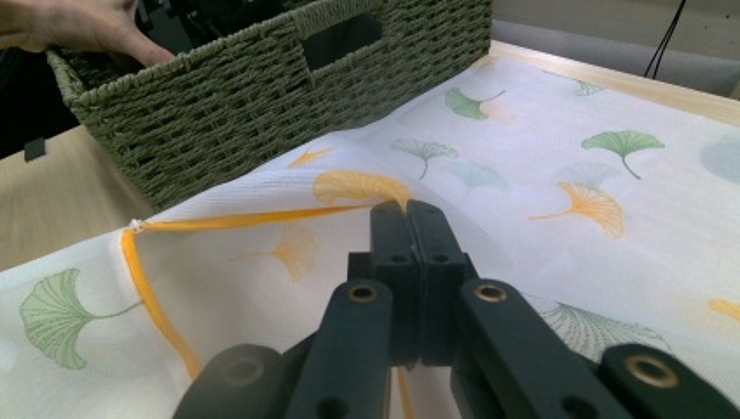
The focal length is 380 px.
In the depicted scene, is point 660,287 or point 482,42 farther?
point 482,42

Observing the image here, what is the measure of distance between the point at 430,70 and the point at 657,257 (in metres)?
0.250

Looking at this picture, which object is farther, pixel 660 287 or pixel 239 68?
pixel 239 68

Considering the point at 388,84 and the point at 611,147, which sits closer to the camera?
the point at 611,147

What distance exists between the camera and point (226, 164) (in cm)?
29.0

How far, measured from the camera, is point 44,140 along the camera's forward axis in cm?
45.4

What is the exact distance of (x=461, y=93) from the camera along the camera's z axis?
378mm

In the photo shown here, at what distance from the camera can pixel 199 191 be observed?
28.8cm

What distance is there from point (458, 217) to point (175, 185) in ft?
0.671

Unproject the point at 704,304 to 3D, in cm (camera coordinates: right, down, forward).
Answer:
(17.9, 5.1, 20.1)

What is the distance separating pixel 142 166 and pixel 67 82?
0.215ft

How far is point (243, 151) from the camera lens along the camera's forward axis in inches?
11.60

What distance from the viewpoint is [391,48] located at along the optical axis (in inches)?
13.16

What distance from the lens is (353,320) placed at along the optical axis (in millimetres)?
64

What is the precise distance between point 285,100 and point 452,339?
25.6 cm

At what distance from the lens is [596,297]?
0.212 meters

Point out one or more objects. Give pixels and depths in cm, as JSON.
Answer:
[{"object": "basket wall", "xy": [262, 96], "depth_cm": 28.3}]

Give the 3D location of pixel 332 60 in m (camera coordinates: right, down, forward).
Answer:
(-0.032, -0.129, 0.328)
